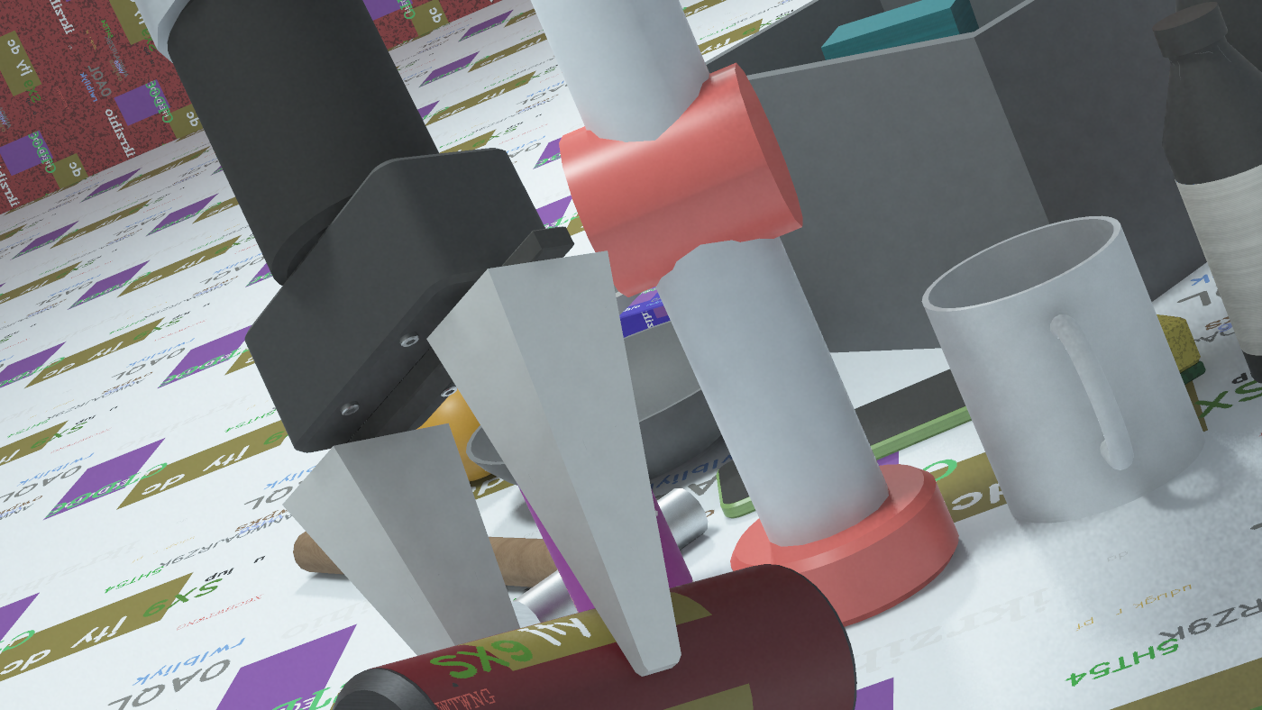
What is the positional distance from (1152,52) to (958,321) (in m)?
0.314

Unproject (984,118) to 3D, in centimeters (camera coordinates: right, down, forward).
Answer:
(17.8, -11.9, 132.2)

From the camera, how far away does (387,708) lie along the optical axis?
59.4cm

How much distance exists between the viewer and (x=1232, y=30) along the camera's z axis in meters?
1.202

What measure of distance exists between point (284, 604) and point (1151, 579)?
629mm

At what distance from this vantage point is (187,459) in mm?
1979

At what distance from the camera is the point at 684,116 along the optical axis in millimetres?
1090

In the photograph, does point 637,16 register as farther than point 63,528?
No

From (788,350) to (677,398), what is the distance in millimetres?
418

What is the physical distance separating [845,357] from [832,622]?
2.765 ft

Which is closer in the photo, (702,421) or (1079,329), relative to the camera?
(1079,329)

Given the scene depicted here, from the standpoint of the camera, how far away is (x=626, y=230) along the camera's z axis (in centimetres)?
109.2

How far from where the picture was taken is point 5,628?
173.7 cm

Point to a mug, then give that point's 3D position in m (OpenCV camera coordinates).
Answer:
[1065,370], at (0.183, 0.007, 1.108)

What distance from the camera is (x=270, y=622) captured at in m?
1.495

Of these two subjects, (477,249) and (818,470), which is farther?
(818,470)

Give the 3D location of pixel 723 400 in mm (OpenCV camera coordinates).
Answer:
(40, 20, 1127)

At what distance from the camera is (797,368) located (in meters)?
1.118
